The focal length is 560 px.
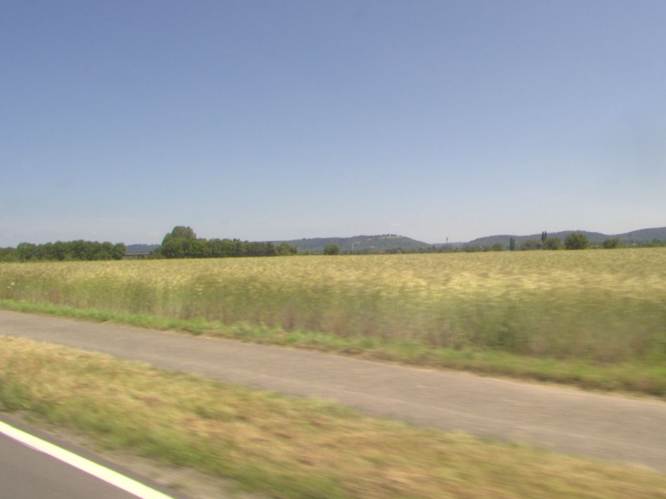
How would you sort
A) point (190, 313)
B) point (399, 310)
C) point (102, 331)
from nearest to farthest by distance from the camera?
point (399, 310)
point (102, 331)
point (190, 313)

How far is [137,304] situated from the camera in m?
19.0

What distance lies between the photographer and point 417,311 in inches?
446

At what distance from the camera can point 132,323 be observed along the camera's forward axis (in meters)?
15.3

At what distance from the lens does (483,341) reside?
32.5ft

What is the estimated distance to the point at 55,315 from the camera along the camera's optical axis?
718 inches

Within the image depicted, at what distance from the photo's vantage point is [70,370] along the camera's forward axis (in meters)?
8.19

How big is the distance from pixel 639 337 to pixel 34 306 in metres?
19.3

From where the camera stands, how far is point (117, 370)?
315 inches

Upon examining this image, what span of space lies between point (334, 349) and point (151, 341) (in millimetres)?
4031

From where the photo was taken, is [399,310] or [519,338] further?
[399,310]

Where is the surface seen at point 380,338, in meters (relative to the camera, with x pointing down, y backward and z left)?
(1.54, -9.86, -0.86)

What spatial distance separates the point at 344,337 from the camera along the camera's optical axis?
1182 centimetres

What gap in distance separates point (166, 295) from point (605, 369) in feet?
46.9

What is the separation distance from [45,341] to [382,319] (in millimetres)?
6414

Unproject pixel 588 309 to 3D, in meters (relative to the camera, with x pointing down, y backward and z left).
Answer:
(0.96, -8.78, -4.26)

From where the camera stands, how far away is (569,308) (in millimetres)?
9373

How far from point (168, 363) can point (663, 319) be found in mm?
7680

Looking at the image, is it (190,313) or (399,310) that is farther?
(190,313)

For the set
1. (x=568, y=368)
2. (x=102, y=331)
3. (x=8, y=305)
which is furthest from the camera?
(x=8, y=305)

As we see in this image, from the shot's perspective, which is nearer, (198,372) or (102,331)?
(198,372)

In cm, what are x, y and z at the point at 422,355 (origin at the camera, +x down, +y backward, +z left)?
(162, -871, -143)

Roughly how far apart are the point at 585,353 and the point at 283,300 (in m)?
7.90
